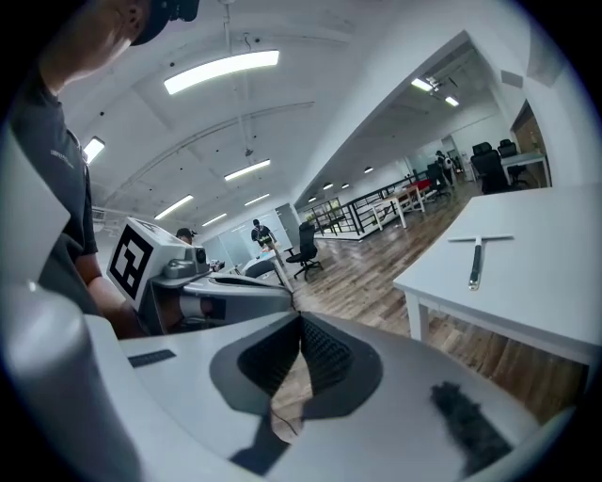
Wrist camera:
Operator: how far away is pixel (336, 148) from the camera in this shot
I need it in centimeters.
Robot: about 264.2 centimeters
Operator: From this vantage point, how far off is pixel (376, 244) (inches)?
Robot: about 106.7 inches
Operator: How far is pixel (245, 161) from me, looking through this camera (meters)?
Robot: about 3.923 meters
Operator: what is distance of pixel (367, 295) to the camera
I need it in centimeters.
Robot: about 149.7 centimeters
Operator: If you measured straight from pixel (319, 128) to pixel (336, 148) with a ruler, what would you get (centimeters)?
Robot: about 72.8 centimeters
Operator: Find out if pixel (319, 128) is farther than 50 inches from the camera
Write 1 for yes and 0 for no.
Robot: 1
